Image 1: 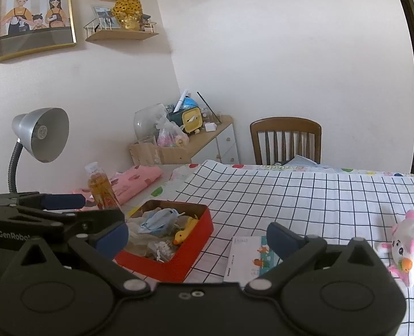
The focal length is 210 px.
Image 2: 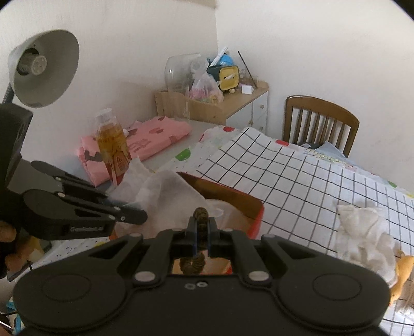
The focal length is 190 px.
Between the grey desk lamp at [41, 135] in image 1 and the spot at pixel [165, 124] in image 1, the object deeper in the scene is the spot at pixel [165, 124] in image 1.
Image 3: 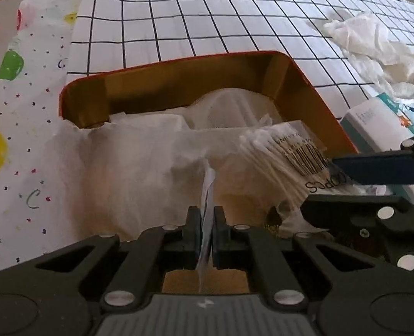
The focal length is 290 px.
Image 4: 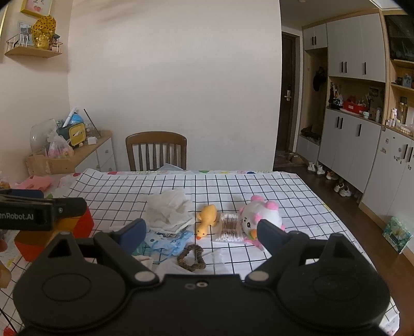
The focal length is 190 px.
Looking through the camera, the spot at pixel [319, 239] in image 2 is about 0.285 metres away.
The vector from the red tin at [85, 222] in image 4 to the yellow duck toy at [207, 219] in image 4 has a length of 0.314 metres.
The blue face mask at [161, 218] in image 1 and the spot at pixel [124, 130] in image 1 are 0.731 metres apart.
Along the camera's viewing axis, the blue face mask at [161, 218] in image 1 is 0.424 metres out.
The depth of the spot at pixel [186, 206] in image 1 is 0.498 metres.
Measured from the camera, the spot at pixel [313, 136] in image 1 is 1.074 metres away.
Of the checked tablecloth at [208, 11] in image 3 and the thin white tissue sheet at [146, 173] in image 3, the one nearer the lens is the thin white tissue sheet.
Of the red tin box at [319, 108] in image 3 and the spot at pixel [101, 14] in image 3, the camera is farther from the spot at pixel [101, 14] in image 3.
